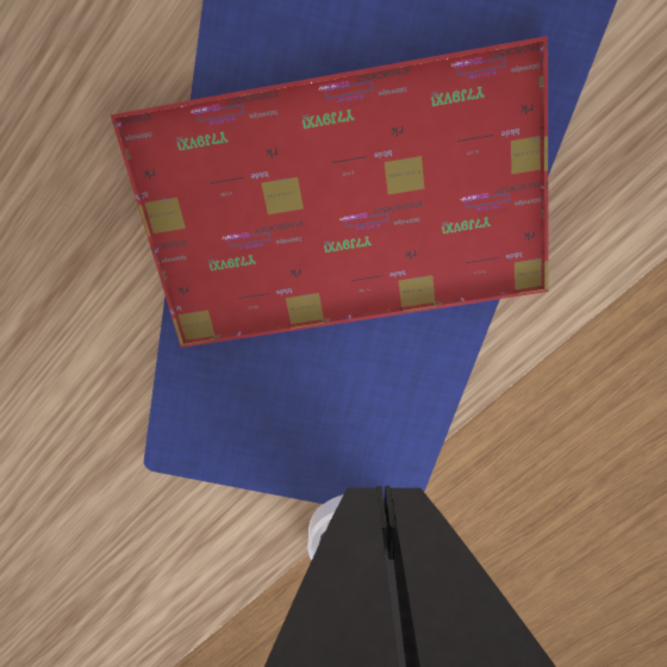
Input: Can you tell how far the tray at <348, 193> is from the camera?
Output: Close to 36.8 centimetres.
Input: Between the surface at <604, 466> and the surface at <304, 348>, which is at greater depth?
Output: The surface at <604, 466> is the more distant one.
Input: the camera and the surface at <492, 38> less than 23 centimetres apart?
Output: no
